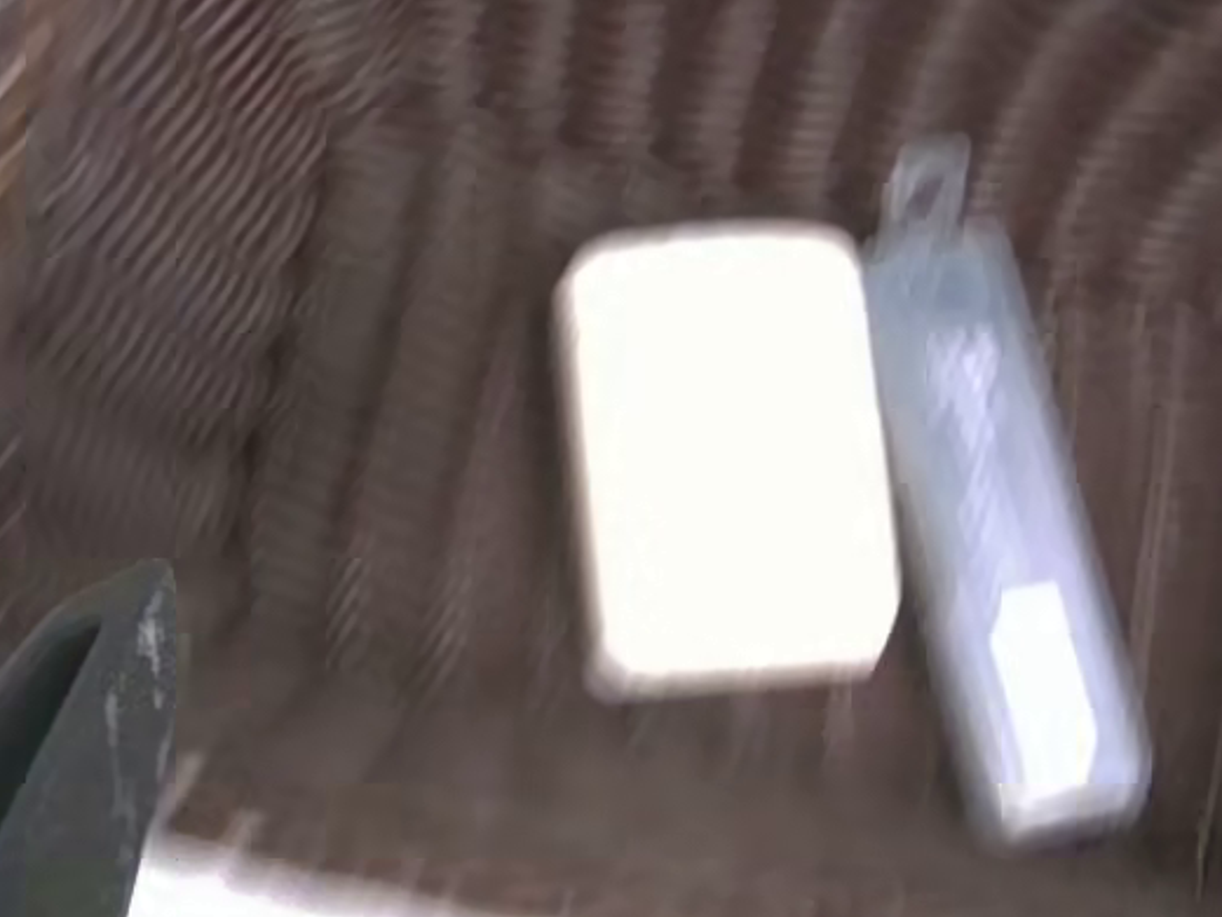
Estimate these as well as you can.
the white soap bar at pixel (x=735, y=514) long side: 3.8 in.
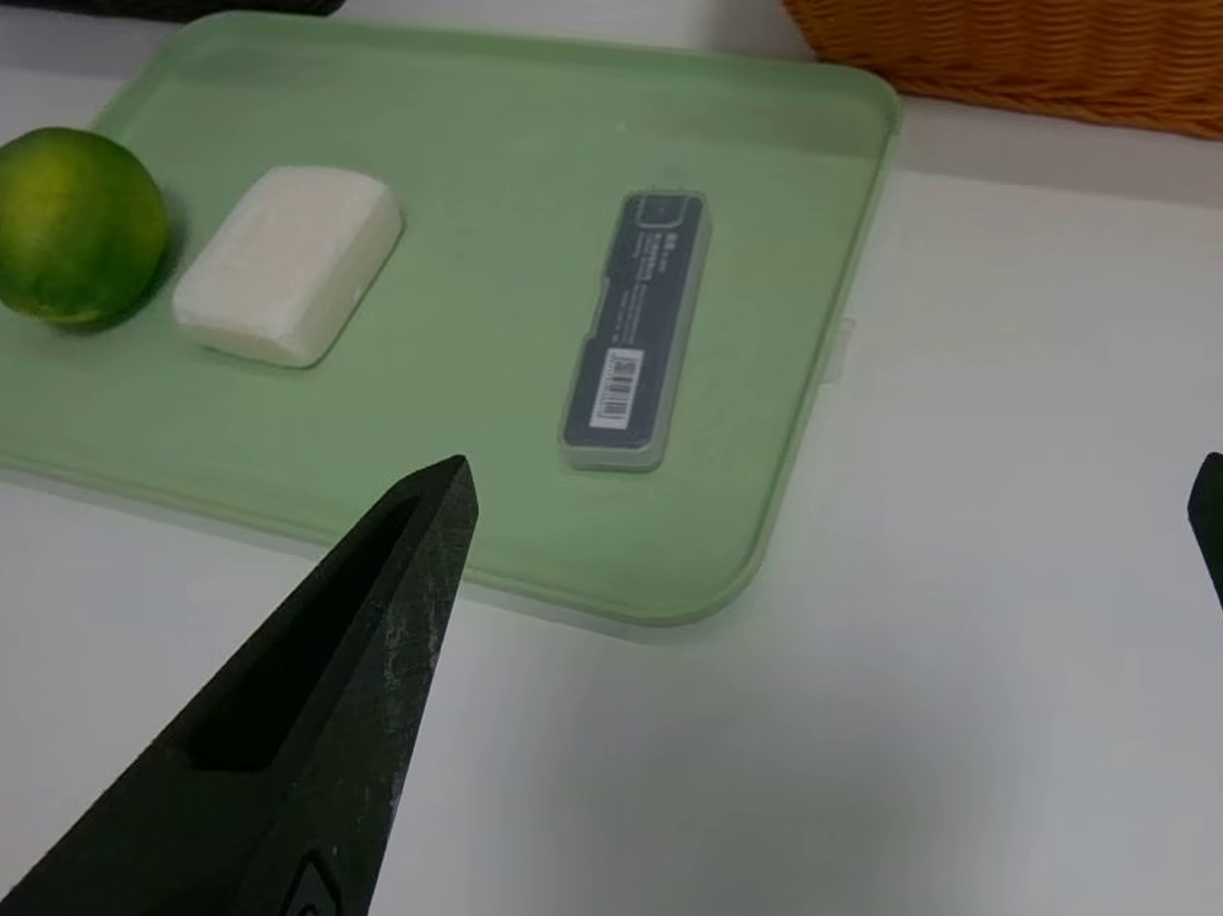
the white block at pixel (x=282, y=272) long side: 3.5 in.
